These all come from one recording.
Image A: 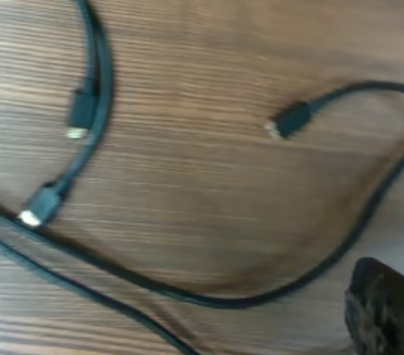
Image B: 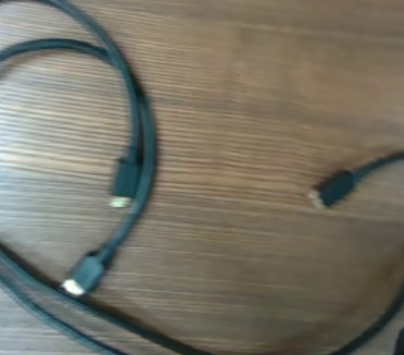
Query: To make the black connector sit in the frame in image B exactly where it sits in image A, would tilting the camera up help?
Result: no
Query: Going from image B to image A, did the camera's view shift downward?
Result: yes
